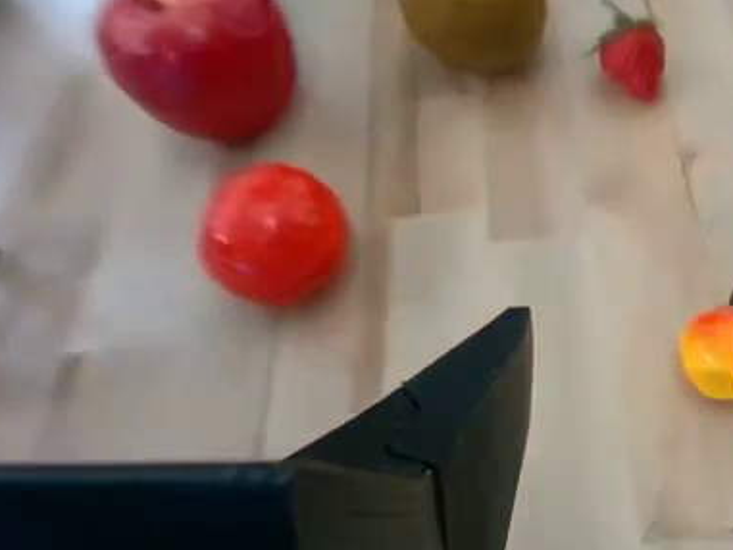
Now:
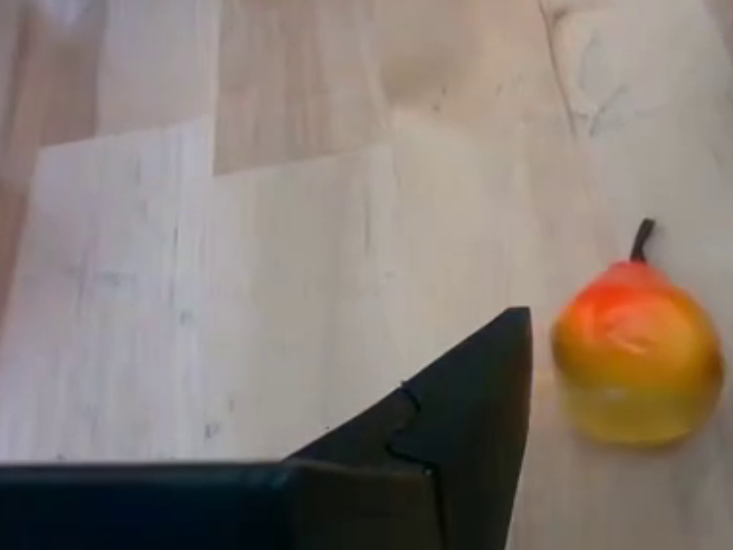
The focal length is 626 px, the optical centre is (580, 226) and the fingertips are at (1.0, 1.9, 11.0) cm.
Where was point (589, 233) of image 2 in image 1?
[708, 290]
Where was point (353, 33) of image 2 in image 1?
[564, 160]
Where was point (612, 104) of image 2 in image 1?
[722, 216]
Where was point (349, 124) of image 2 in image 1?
[564, 215]
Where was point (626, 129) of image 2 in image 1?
[730, 231]
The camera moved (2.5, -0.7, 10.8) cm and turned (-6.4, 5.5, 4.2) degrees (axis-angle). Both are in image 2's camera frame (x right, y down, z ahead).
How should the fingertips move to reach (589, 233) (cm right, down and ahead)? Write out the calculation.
Match in image 1: (708, 290)
Lens distortion: small
Without the rotation = (708, 290) rotated by (6.4, -5.5, -4.2) degrees = (648, 212)
Shift in x = 648 - 589 = 59 px
Pixels from centre = 648 - 580 = 68 px
Depth = (focal length * move right - pixels from centre * move ahead) / shift = (626 * 2.5 - 68 * 10.8) / 59 = (1565 - 734.4) / 59 = 830.6 / 59 = 14.1 cm
Right of the camera = (x - centre x) * depth / focal length = (589 - 580) * 14.1 / 626 = 0.2 cm
Down from the camera = (y - centre y) * depth / focal length = (233 - 226) * 14.1 / 626 = 0.2 cm
Offset = (right, down, depth) - fingertips = (0.2, 0.2, 14.1) - (1.0, 1.9, 11.0) = (-0.8, -1.7, 3.1) cm
Between the fingers? no
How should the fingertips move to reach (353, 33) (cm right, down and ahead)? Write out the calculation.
Match in image 1: (564, 160)
Lens distortion: small
Without the rotation = (564, 160) rotated by (6.4, -5.5, -4.2) degrees = (495, 91)
Shift in x = 495 - 353 = 142 px
Pixels from centre = 495 - 580 = -85 px
Depth = (focal length * move right - pixels from centre * move ahead) / shift = (626 * 2.5 - (-85) * 10.8) / 142 = (1565 - (-918)) / 142 = 2483 / 142 = 17.5 cm
Right of the camera = (x - centre x) * depth / focal length = (353 - 580) * 17.5 / 626 = -6.3 cm
Down from the camera = (y - centre y) * depth / focal length = (33 - 226) * 17.5 / 626 = -5.4 cm
Offset = (right, down, depth) - fingertips = (-6.3, -5.4, 17.5) - (1.0, 1.9, 11.0) = (-7.3, -7.3, 6.5) cm
Between the fingers? no
